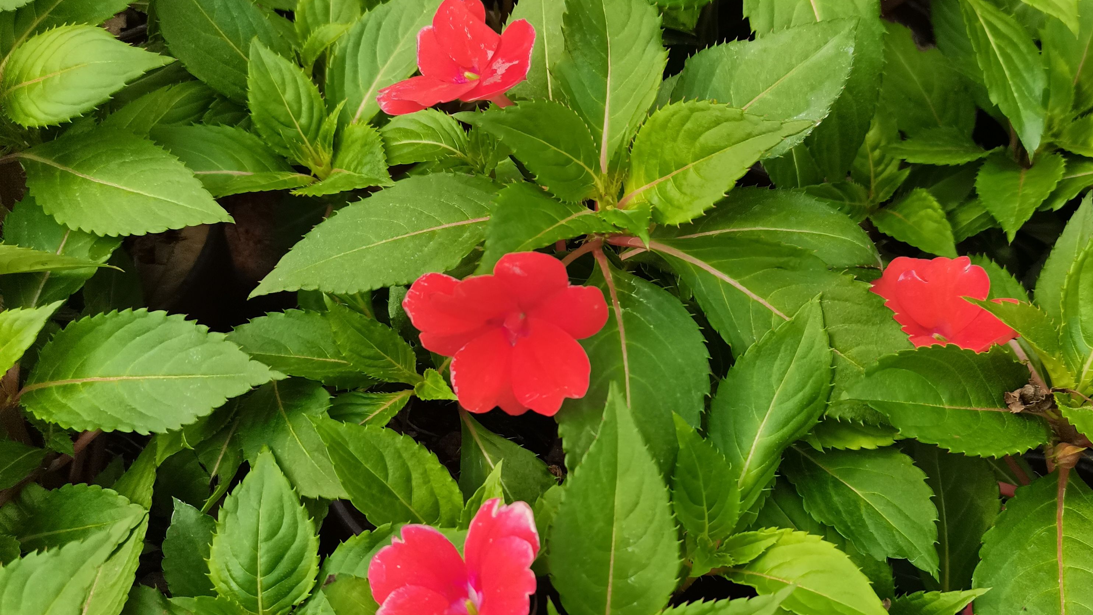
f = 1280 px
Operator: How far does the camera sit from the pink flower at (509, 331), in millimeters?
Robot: 365 mm
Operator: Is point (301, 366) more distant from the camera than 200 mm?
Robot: Yes
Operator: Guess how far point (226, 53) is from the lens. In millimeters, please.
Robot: 465 mm
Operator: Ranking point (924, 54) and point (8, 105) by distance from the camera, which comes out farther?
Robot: Point (924, 54)
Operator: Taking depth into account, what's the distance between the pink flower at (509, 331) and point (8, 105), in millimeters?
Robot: 198 mm
